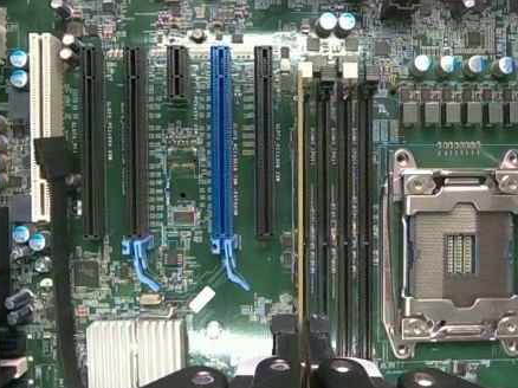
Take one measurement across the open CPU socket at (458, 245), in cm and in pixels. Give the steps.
True size ~ 8.5 cm
Edges: (457, 169), (460, 341)
Size in pixels = sqrt((460 - 457)**2 + (341 - 169)**2) = 172 px
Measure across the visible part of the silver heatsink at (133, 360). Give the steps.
True size ~ 4.7 cm
Edges: (87, 364), (186, 356)
Size in pixels = sqrt((186 - 87)**2 + (364 - 356)**2) = 99 px
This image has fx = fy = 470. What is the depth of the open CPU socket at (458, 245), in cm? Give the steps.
Depth = focal length * true size / size in pixels = 470 * 8.5 / 172 = 23.2 cm
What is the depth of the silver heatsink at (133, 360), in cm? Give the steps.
Depth = focal length * true size / size in pixels = 470 * 4.7 / 99 = 22.3 cm
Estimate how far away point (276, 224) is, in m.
0.230
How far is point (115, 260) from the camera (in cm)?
22.9
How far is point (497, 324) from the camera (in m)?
0.230
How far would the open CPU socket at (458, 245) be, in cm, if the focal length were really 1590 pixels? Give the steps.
Depth = focal length * true size / size in pixels = 1590 * 8.5 / 172 = 78.6 cm
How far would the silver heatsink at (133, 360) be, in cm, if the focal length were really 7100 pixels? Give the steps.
Depth = focal length * true size / size in pixels = 7100 * 4.7 / 99 = 337.1 cm
